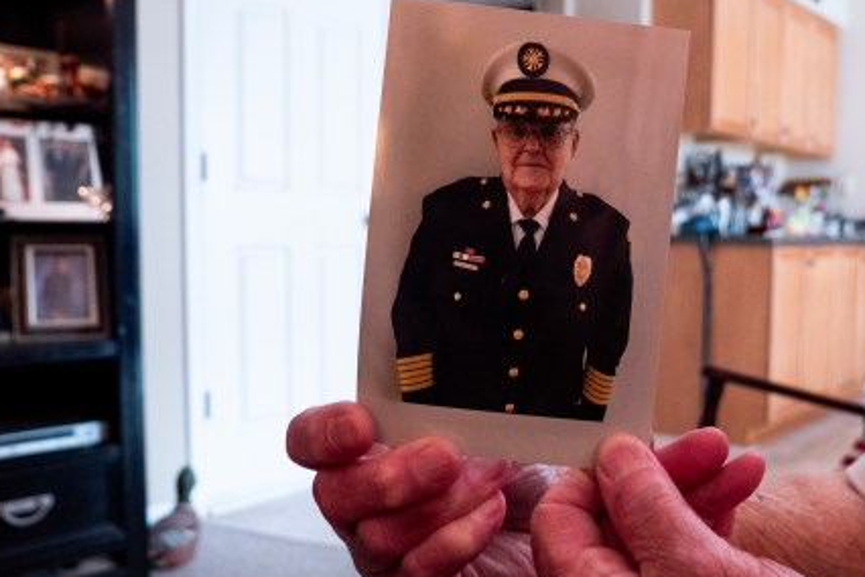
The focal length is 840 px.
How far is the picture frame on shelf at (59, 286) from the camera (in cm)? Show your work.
Edges: (59, 237), (59, 335)
Real size ≈ 24.4 cm
Size in pixels = 335 - 237 = 98 px
Depth = focal length × real size / size in pixels = 840 × 24.4 / 98 = 209.1 cm
